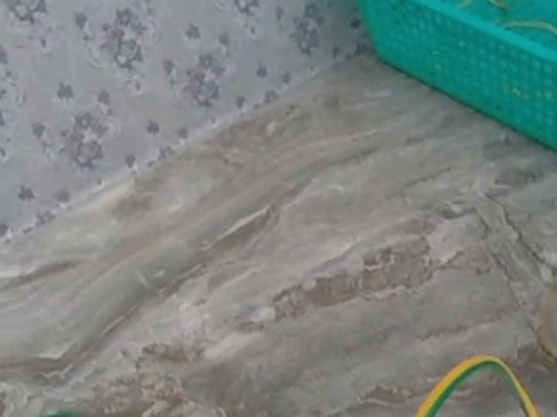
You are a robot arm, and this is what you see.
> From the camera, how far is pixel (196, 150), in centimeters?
Around 65.1 cm.
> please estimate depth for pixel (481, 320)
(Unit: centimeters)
I'd estimate 47.4 cm.
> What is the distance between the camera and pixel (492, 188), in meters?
0.566 m, roughly.
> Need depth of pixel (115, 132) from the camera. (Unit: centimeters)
About 63.5 cm.
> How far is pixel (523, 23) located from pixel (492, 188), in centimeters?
approx 24.1 cm
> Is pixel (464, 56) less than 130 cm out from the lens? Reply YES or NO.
YES
